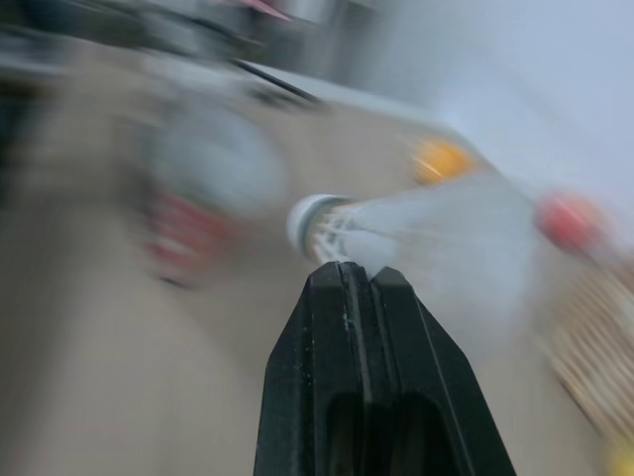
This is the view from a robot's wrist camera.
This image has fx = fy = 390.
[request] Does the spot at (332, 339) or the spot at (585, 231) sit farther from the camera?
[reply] spot at (585, 231)
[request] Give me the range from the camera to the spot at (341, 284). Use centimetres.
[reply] 8
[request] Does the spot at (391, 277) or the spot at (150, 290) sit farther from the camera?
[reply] spot at (150, 290)
